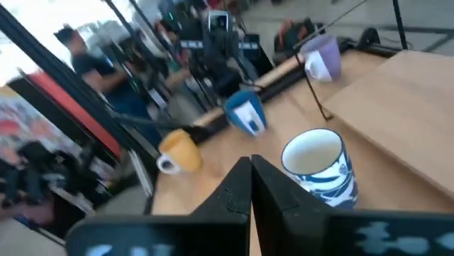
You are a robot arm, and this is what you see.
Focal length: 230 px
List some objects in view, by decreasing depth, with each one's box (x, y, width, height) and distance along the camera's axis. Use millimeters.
- yellow mug: [157, 129, 45, 45], 609 mm
- purple mug: [300, 34, 41, 48], 553 mm
- wooden board: [326, 51, 128, 145], 349 mm
- wooden board: [153, 52, 301, 163], 328 mm
- blue and white mug: [281, 129, 77, 80], 317 mm

